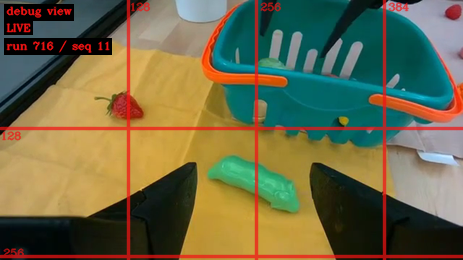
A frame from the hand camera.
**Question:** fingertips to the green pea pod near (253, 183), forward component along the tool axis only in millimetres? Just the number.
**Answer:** 88

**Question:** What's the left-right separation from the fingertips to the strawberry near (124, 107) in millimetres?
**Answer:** left by 136

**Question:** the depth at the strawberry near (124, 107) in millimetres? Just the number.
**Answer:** 269

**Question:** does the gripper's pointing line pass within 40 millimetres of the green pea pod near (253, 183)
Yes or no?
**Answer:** no

